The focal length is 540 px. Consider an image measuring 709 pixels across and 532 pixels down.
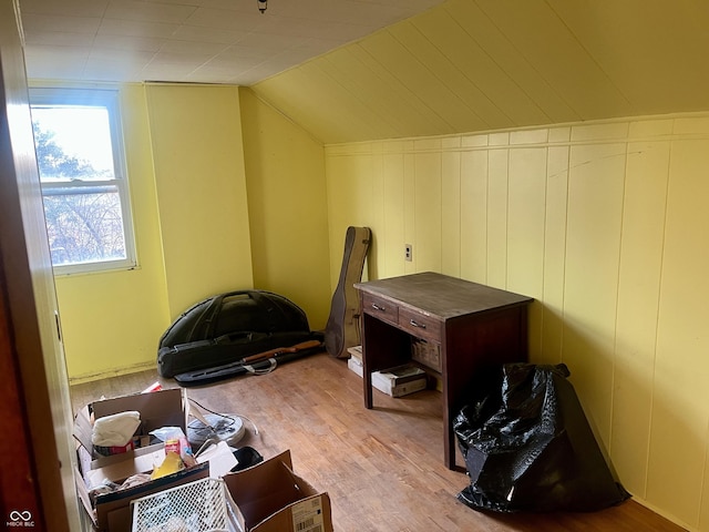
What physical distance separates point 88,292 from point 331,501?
2.49 meters

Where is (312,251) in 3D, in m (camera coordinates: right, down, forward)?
(-0.36, -0.13, 4.67)

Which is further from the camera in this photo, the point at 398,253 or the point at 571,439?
the point at 398,253

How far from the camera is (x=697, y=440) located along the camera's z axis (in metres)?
2.01

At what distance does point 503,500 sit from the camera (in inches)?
86.9

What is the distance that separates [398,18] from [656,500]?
2.26 metres

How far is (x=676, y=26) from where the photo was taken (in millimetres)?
1611

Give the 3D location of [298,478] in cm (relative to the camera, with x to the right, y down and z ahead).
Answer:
(-20, 75, 190)

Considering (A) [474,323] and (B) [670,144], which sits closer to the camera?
(B) [670,144]

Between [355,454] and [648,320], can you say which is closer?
[648,320]

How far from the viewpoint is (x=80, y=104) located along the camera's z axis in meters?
3.67

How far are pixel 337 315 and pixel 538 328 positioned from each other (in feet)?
5.73

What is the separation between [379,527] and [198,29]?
2.27 metres

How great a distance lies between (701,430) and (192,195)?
3431mm

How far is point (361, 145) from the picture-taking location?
400 centimetres

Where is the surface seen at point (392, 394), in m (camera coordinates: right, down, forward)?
(0.24, 0.80, 3.37)

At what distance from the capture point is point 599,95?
2090mm

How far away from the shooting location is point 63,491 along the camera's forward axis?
0.59 m

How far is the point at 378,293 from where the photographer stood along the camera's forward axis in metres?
2.94

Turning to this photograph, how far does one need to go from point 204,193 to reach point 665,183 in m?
3.10

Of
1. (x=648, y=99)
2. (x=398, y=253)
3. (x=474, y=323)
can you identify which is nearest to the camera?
(x=648, y=99)

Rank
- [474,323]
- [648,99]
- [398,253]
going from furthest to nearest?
[398,253]
[474,323]
[648,99]

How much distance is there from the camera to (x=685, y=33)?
5.31ft
